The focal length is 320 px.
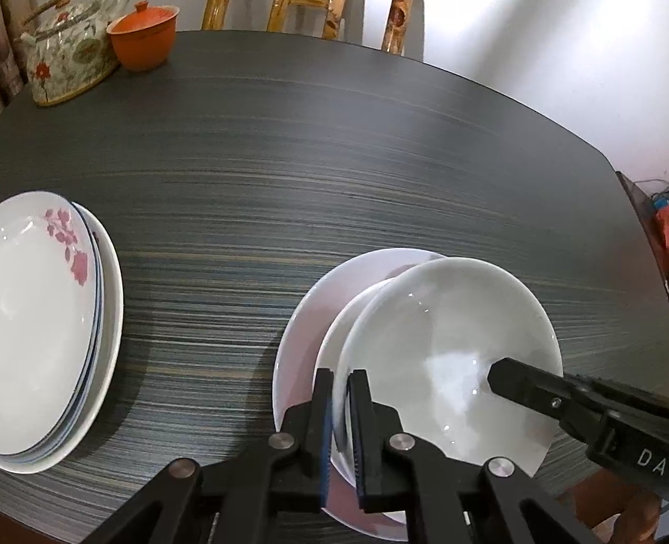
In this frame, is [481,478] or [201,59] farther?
[201,59]

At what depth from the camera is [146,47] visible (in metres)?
0.240

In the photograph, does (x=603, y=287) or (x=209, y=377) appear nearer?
(x=209, y=377)

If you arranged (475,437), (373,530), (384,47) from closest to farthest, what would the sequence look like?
(373,530) < (475,437) < (384,47)

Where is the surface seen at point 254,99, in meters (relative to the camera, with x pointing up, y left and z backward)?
(0.172, 0.080, -0.278)

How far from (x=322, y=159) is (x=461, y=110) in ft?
0.791

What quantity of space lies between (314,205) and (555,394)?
0.197m

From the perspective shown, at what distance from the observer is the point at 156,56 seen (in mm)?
263

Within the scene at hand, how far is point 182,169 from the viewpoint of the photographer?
225mm

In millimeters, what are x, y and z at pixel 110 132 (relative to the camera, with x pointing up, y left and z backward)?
(134, 210, -226)

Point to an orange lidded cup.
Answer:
(144, 35)

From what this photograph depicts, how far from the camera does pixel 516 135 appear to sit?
0.380 meters

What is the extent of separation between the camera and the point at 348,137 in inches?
11.01

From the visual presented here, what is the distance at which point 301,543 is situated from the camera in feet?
0.440

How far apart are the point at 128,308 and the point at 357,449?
0.556ft

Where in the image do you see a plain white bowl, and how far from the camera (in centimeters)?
[450,349], 13.8 centimeters

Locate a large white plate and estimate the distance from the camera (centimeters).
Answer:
(304, 312), 13.2 centimeters

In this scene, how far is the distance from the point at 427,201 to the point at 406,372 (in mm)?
178

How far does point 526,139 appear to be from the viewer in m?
0.386

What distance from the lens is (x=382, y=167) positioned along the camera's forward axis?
0.272 metres

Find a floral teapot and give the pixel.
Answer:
[68,45]

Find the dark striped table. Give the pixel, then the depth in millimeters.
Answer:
(345, 166), 262 millimeters
